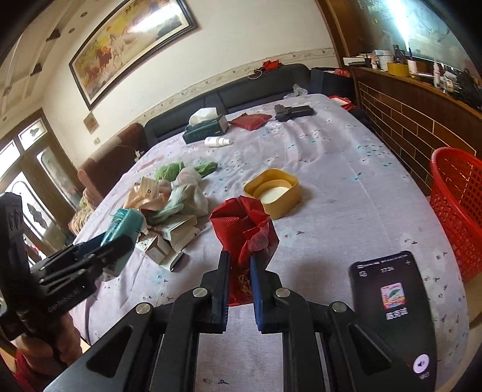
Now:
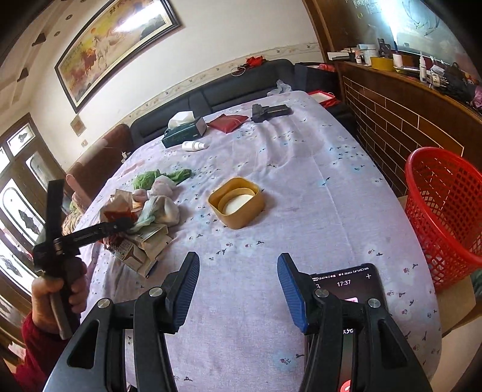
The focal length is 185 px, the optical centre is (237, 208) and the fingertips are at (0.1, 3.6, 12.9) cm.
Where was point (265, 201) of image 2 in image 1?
[301, 194]
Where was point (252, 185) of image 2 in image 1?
[289, 177]
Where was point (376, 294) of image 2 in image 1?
[414, 280]
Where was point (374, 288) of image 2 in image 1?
[413, 274]
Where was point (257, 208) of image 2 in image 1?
[295, 199]
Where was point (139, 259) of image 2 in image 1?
[163, 251]
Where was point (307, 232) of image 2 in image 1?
[347, 222]
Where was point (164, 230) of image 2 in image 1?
[192, 220]
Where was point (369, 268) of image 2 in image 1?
[408, 255]
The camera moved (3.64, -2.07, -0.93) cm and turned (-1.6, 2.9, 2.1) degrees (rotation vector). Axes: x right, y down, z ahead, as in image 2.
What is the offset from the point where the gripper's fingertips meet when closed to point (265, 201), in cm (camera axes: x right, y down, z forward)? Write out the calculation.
Same point in image 1: (301, 194)
Lens distortion: too large to triangulate
Depth by eye ≈ 26.0 cm
Right of the camera = (x − centre x) × depth / focal length = (265 − 237) × 26.0 / 185 = 3.9 cm
Down from the camera = (y − centre y) × depth / focal length = (201 − 208) × 26.0 / 185 = -1.0 cm
Offset = (right, down, depth) − fingertips = (3.9, -1.0, 26.0) − (0.1, 3.6, 12.9) = (3.8, -4.6, 13.1) cm
Would the fingertips close on that exact spot? no
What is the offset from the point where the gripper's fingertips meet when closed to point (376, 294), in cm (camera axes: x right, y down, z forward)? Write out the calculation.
Same point in image 1: (414, 280)
Lens distortion: significant, but it mostly cancels in the depth
With the camera's turn undone = (414, 280) rotated by (1.6, -2.9, -2.1) degrees = (398, 265)
Parallax in y = 265 − 294 = -29 px
Pixels from centre = 265 − 208 = 57 px
Depth = (focal length × move down − pixels from centre × move ahead) / parallax = (185 × (-2.07) − 57 × (-0.93)) / (-29) = (-382.95 − (-53.01)) / (-29) = -329.94 / (-29) = 11.4 cm
Right of the camera ≈ 12.0 cm
Down from the camera ≈ 7.5 cm
Offset = (right, down, depth) − fingertips = (12.0, 7.5, 11.4) − (0.1, 3.6, 12.9) = (11.9, 3.9, -1.5) cm
Would the fingertips close on that exact spot? no
